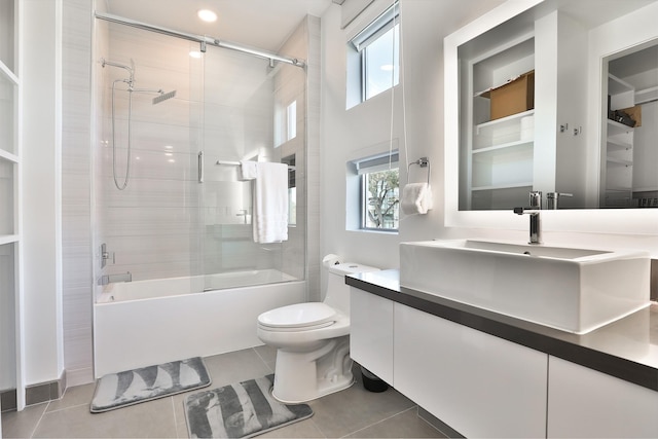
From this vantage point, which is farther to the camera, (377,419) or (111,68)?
(111,68)

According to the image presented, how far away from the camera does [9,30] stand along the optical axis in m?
1.70

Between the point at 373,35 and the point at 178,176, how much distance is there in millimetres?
1930

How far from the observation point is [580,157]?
3.82 feet

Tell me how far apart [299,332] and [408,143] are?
1.20 meters

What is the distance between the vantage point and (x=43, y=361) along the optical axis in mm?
1857

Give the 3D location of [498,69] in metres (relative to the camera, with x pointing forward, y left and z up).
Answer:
(1.45, -0.75, 0.67)

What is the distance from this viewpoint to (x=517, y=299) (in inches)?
32.4

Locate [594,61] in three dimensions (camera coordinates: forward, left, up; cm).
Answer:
(112, -91, 54)

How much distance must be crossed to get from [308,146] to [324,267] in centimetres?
103

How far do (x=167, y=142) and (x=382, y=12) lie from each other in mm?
2024

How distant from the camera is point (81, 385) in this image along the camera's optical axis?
1986 millimetres

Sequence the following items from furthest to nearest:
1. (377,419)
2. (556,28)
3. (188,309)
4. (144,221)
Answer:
(144,221)
(188,309)
(377,419)
(556,28)

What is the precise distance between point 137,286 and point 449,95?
2.68m

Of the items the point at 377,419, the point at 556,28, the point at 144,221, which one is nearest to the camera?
the point at 556,28

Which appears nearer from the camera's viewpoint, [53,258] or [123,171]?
[53,258]

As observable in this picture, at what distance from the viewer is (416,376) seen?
1.02 meters

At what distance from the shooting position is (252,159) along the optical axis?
276 cm

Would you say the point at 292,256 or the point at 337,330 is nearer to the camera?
the point at 337,330

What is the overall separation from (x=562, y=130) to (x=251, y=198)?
2118 millimetres

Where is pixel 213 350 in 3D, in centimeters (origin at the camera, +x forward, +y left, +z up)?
(240, 85, -96)

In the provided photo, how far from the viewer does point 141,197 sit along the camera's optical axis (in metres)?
2.76

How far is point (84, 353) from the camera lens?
79.4 inches
